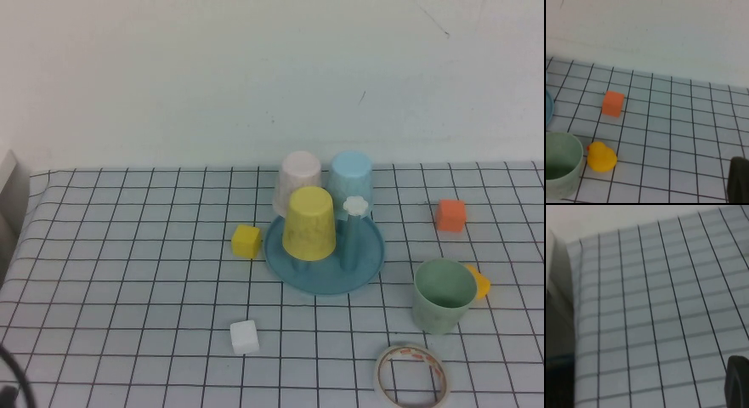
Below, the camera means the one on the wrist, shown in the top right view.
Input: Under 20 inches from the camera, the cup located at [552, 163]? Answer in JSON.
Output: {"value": true}
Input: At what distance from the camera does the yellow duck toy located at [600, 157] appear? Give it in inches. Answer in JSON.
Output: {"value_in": 16.2}
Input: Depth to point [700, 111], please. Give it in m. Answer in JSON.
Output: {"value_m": 0.559}
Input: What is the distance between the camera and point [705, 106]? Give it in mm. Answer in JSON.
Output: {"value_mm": 572}
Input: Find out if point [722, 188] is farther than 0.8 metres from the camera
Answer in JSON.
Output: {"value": false}
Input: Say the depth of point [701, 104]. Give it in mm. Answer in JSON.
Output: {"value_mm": 577}
